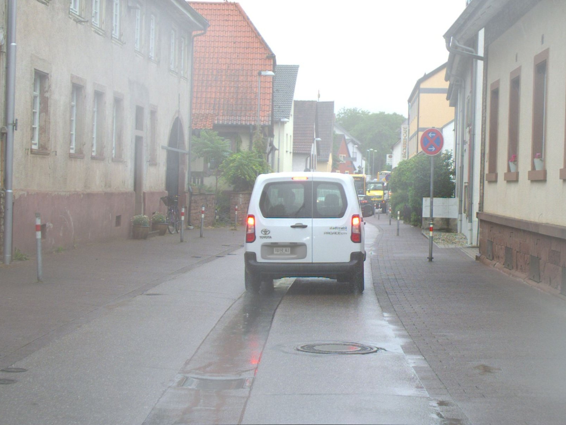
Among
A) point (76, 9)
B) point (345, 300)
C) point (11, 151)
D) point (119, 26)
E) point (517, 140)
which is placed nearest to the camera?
point (345, 300)

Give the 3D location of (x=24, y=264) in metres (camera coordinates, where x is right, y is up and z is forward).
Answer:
(-4.41, -0.88, 20.74)

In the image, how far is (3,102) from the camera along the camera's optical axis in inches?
828

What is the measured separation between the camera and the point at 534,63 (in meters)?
21.6

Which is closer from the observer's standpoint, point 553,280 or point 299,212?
point 299,212

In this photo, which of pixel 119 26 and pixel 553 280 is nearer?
pixel 553 280

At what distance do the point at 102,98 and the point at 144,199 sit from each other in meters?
5.35

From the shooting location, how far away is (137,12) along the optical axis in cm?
3131

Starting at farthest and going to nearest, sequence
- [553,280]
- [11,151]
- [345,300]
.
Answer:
1. [11,151]
2. [553,280]
3. [345,300]

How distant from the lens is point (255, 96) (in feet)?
174

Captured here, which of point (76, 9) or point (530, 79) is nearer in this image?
point (530, 79)

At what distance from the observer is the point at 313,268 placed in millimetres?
17237

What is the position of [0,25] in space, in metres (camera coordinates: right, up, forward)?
(-4.92, 3.24, 21.20)

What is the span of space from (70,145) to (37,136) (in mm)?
2224

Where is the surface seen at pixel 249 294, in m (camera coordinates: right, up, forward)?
(-0.48, -1.16, 17.31)

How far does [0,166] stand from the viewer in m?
20.4

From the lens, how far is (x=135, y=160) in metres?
31.4

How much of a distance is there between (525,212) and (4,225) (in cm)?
924

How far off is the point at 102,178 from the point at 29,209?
5.81 m

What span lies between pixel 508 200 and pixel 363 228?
7.72m

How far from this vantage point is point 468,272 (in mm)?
22797

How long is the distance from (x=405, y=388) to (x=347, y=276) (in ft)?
26.0

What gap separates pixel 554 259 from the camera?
1875cm
